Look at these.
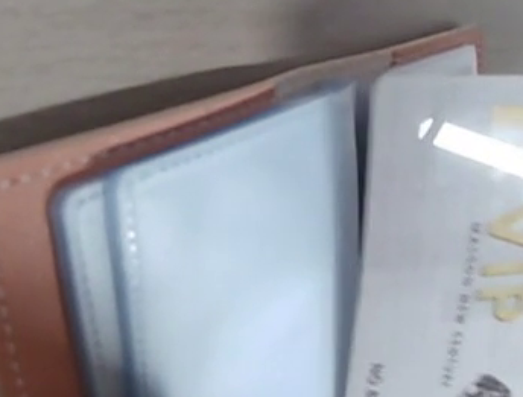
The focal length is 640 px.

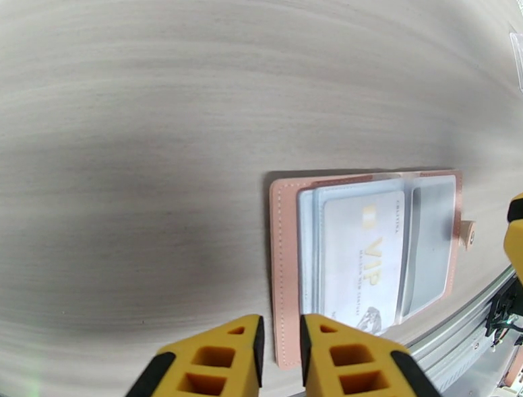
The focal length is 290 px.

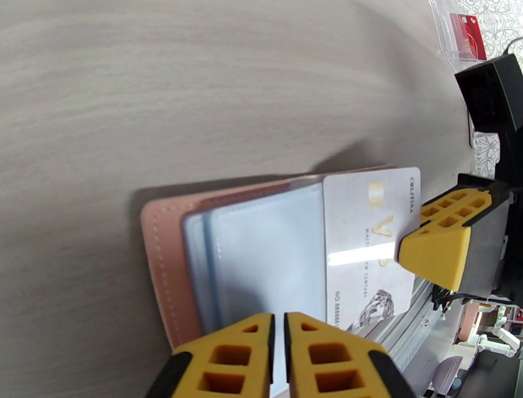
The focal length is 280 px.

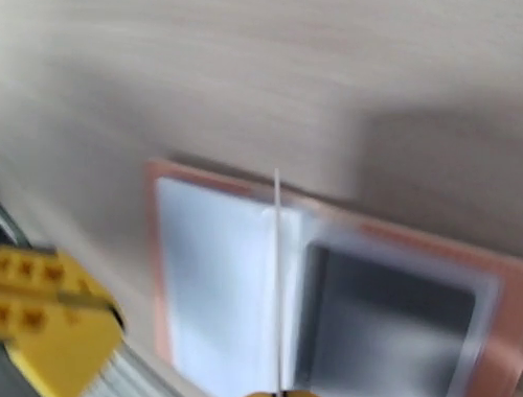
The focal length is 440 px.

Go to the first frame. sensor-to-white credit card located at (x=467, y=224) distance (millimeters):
114
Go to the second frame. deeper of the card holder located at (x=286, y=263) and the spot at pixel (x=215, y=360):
card holder located at (x=286, y=263)
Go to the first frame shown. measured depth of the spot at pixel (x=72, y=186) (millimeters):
79
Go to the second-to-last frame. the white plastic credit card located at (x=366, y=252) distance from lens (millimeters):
125
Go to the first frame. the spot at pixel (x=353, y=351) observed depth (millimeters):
126
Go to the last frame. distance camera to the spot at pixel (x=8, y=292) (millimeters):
138
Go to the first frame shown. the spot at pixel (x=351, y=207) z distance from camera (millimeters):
121
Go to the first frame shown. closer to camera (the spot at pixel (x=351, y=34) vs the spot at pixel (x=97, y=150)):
spot at pixel (x=97, y=150)
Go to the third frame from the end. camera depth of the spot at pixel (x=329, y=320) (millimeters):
82
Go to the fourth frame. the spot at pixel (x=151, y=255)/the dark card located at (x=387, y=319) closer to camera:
dark card located at (x=387, y=319)
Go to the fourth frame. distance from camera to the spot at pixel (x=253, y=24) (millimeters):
140
